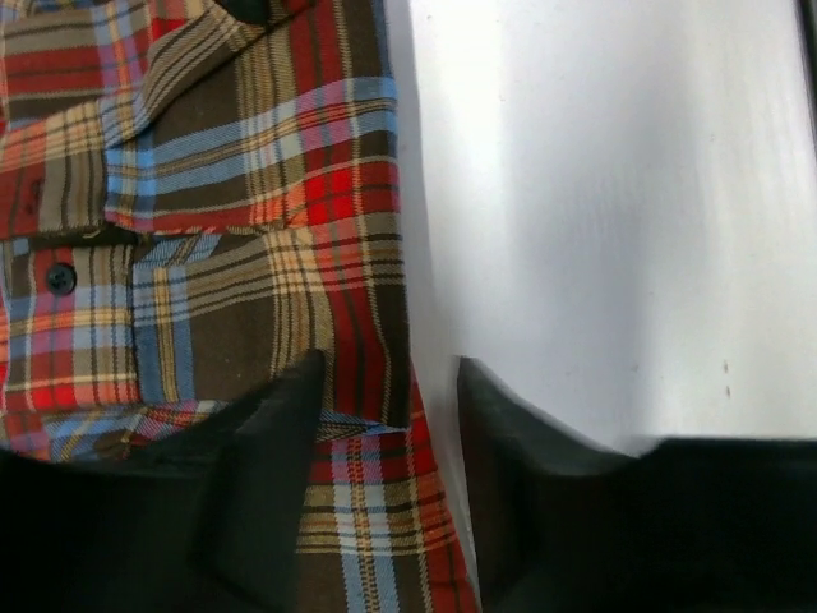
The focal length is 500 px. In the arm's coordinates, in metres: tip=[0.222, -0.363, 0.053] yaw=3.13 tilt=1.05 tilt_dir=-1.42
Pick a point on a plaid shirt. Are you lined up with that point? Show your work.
Plaid shirt: pixel (230, 192)
Spot straight below the gripper: (395, 368)
Offset right in the picture ≈ -0.061 m
Offset up in the picture ≈ 0.061 m
Picture right, in the arm's axes = (cos(yaw), sin(yaw)) = (cos(3.13), sin(3.13)) = (-1.000, 0.012)
Picture up, in the arm's axes = (-sin(yaw), cos(yaw)) = (-0.012, -1.000)
Move = offset right × picture right + offset up × picture up = -0.061 × (-1.000, 0.012) + 0.061 × (-0.012, -1.000) = (0.060, -0.062) m
Target = tip + move = (0.222, -0.363) + (0.060, -0.062) = (0.282, -0.425) m
Length of the move = √(0.060² + (-0.062)²) = 0.086 m
Lined up (within 0.02 m)? 0.086 ≥ 0.02, so no
